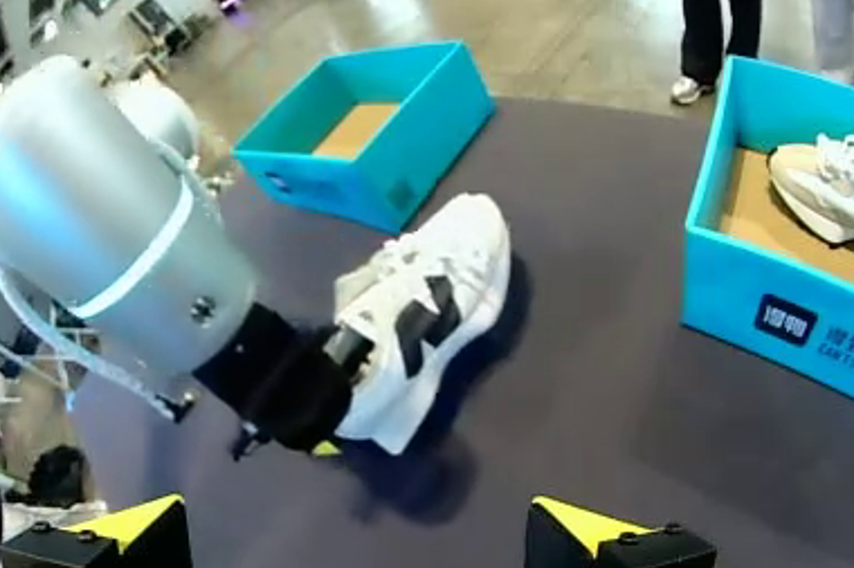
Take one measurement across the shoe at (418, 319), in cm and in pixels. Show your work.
True span ≈ 12.1 cm
Edges: (354, 274), (458, 348)
Span in pixels = √((458 − 354)² + (348 − 274)²) = 128 px
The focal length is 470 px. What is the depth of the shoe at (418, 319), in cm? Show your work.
Depth = focal length × true span ÷ span in pixels = 470 × 12.1 ÷ 128 = 44.4 cm
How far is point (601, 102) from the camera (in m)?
1.69
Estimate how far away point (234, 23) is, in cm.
567.4
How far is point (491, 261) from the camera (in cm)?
44.1
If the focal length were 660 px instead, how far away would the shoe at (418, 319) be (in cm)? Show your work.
Depth = focal length × true span ÷ span in pixels = 660 × 12.1 ÷ 128 = 62.4 cm
